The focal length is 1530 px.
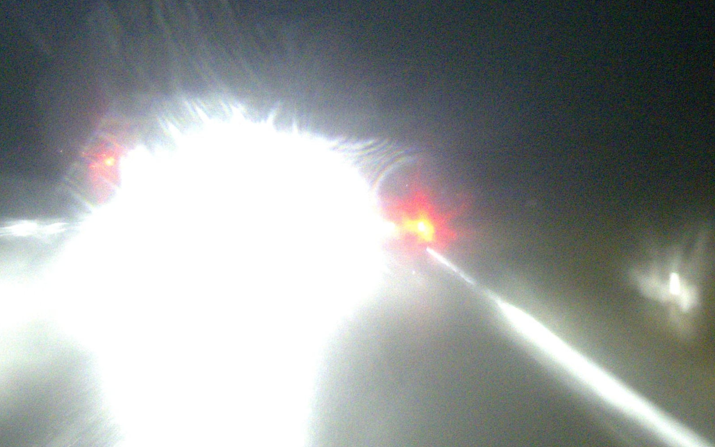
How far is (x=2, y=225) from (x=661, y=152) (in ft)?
64.7

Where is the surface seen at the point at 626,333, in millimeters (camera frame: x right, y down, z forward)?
(2432, 988, 13815)

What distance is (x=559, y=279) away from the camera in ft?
68.4

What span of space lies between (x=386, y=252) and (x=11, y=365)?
1601 centimetres

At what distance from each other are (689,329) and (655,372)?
57 cm

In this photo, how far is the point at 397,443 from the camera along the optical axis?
375 inches

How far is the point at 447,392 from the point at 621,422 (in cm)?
181

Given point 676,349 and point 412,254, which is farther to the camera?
point 412,254

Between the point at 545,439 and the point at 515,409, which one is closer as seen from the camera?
the point at 545,439

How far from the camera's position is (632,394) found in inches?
461

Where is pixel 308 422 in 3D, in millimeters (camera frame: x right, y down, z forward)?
(-326, 1303, 10099)

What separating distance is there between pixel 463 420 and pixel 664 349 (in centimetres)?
260

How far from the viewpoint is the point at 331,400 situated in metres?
11.6

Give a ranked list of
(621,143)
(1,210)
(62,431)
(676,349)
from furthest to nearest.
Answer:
(1,210)
(621,143)
(676,349)
(62,431)

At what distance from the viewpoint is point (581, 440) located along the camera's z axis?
9510mm

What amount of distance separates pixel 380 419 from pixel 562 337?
19.8 feet

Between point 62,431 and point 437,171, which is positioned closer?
point 62,431

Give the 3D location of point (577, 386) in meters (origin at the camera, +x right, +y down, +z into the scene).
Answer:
(1.79, 1.33, 12.47)

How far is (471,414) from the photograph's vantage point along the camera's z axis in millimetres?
10692

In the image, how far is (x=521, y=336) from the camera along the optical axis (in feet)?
54.2

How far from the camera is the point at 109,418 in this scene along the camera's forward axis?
33.8 feet

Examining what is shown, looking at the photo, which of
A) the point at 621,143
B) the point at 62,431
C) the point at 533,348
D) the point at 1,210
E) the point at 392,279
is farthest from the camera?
the point at 1,210

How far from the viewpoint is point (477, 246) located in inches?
1075
